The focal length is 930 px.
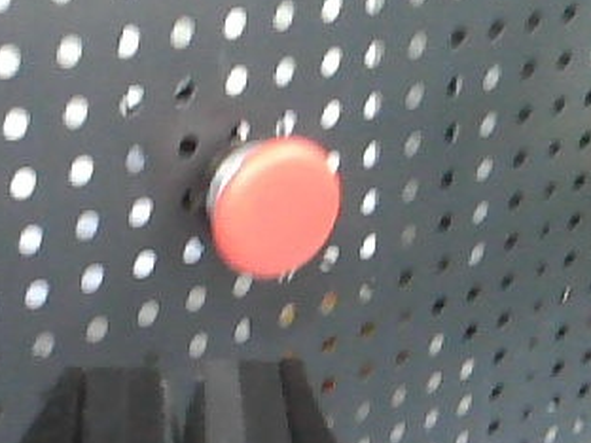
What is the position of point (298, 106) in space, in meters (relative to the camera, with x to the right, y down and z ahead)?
(0.001, -0.033, 0.270)

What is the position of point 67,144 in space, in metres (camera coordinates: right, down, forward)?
(-0.058, -0.020, 0.234)

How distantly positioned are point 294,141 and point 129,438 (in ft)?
0.53

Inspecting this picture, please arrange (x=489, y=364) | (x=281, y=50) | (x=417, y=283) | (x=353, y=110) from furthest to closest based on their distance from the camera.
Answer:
(x=489, y=364) → (x=417, y=283) → (x=353, y=110) → (x=281, y=50)

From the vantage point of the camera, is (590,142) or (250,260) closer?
(250,260)

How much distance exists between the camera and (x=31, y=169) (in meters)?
0.23

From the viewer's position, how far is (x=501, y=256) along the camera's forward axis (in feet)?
1.11

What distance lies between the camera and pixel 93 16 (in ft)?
0.74

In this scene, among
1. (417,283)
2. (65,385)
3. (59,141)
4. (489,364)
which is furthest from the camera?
(489,364)

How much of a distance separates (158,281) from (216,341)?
0.03m

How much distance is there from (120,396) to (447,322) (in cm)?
24.8

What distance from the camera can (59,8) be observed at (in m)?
0.22

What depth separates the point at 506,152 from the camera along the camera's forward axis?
323 millimetres

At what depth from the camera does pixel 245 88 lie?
25.7cm

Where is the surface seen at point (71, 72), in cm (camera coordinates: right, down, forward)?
(-5.6, -3.7, 22.8)

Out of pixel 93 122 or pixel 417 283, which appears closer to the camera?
pixel 93 122

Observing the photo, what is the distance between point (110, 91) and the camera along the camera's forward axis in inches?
9.27

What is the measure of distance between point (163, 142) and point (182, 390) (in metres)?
0.08

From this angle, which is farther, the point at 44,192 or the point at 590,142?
the point at 590,142

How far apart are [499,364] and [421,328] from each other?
4.7 cm

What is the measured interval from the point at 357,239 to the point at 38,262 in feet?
0.34

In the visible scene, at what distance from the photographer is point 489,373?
361 millimetres

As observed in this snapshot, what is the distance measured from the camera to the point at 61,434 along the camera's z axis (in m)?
0.09
